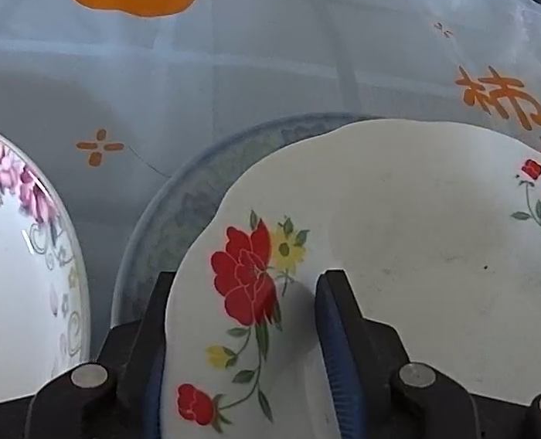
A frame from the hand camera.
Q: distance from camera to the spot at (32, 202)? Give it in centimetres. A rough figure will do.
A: roughly 14 centimetres
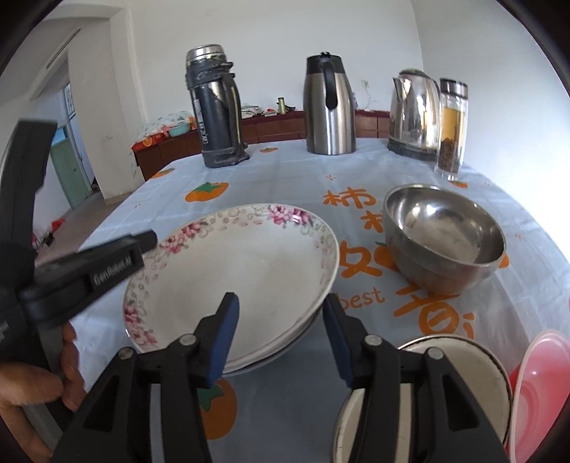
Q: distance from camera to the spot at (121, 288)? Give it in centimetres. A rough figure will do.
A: roughly 21 centimetres
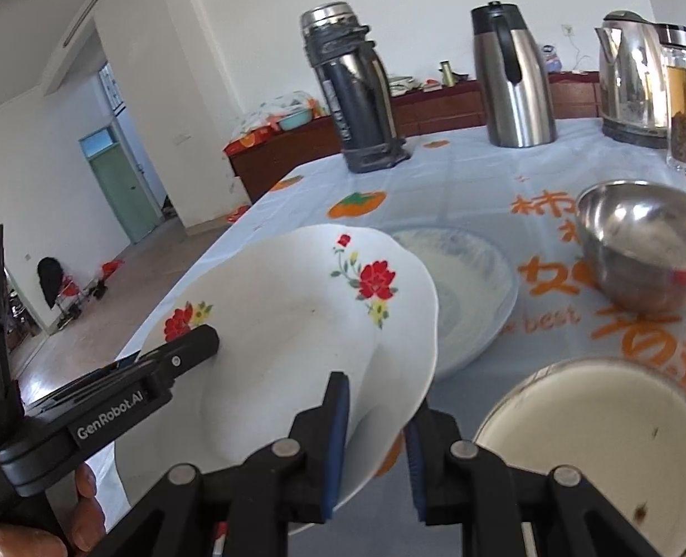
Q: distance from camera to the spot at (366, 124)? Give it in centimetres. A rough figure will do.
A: roughly 56 centimetres
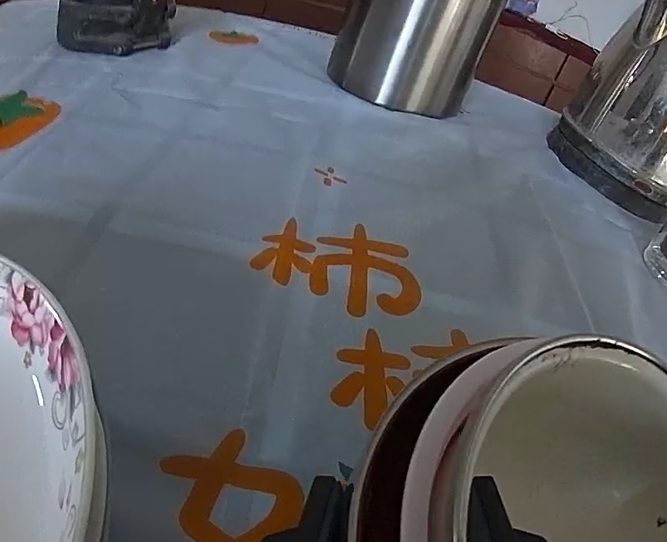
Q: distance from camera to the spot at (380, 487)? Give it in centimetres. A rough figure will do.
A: roughly 9 centimetres
